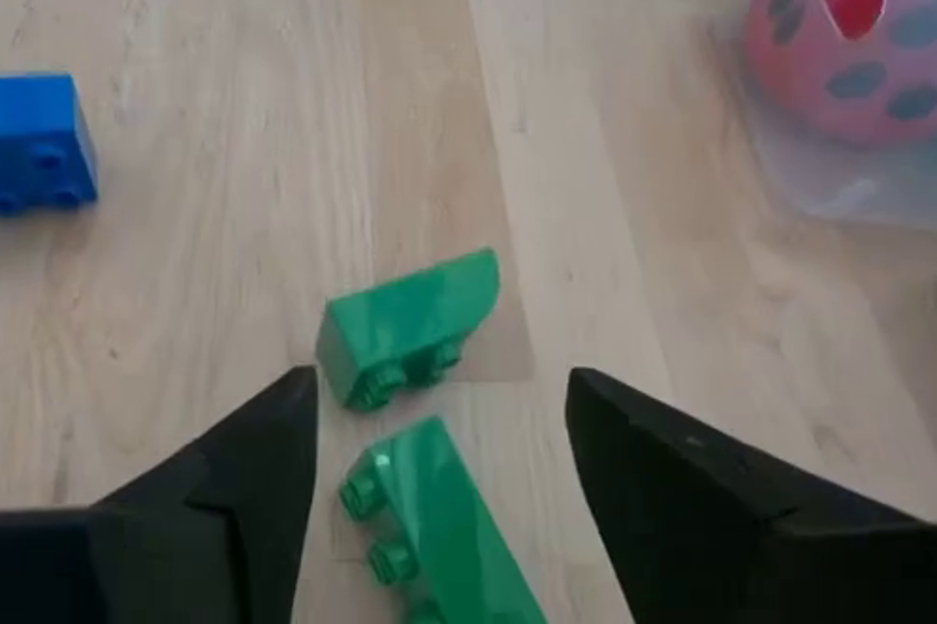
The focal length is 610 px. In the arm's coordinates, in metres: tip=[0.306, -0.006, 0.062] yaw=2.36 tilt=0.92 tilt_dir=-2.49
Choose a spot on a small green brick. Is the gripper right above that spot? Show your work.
Small green brick: pixel (397, 326)
Where the gripper would land: (411, 444)
Offset right in the picture: about -0.004 m
Offset up in the picture: about 0.028 m
Picture right, in the arm's axes = (cos(yaw), sin(yaw)) = (cos(2.36), sin(2.36)) = (-0.710, 0.704)
Picture up, in the arm's axes = (-sin(yaw), cos(yaw)) = (-0.704, -0.710)
Move = offset right * picture right + offset up * picture up = -0.004 * (-0.710, 0.704) + 0.028 * (-0.704, -0.710) = (-0.017, -0.023) m
Goal = tip + move = (0.306, -0.006) + (-0.017, -0.023) = (0.289, -0.029) m
Distance to move = sqrt((-0.017)^2 + (-0.023)^2) = 0.029 m
Lined up (within 0.02 m)? 0.029 >= 0.02, so no
